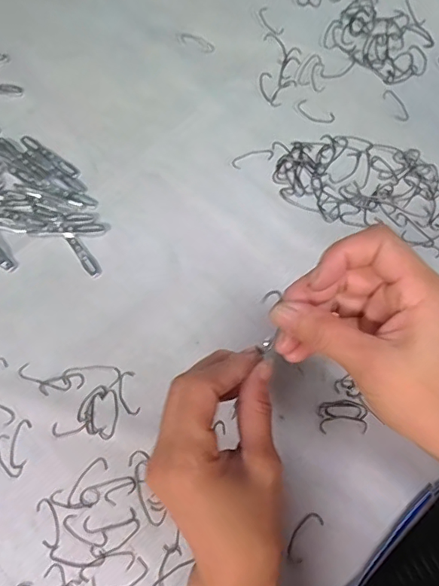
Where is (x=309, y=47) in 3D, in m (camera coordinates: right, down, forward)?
(0.094, -0.251, 0.516)

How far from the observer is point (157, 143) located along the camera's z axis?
474 mm

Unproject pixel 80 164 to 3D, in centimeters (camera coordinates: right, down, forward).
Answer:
(-13.1, -12.0, 46.7)

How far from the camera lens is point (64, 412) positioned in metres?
0.37

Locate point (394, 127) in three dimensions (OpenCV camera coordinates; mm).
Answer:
(170, -158, 471)

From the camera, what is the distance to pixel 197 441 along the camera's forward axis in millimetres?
208

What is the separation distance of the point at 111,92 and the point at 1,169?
13.3cm

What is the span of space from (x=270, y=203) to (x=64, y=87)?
0.24 m

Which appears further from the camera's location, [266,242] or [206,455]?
[266,242]

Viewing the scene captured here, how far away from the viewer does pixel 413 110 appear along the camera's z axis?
1.571 feet

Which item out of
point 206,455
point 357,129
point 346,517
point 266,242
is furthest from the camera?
point 357,129

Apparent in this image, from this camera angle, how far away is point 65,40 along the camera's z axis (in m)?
0.52

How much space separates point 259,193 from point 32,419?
277mm

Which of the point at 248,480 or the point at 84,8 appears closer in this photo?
the point at 248,480

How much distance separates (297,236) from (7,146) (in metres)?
0.29

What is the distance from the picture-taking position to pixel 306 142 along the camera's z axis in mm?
470

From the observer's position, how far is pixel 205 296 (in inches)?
16.12

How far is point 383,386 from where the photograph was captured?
0.21 metres

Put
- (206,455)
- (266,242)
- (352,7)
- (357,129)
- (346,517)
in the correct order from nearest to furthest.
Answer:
(206,455) < (346,517) < (266,242) < (357,129) < (352,7)

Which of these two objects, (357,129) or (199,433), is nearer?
(199,433)

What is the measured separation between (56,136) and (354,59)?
310 mm

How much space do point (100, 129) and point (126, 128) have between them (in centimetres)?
2.5

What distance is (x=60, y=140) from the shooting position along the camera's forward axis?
0.48 meters
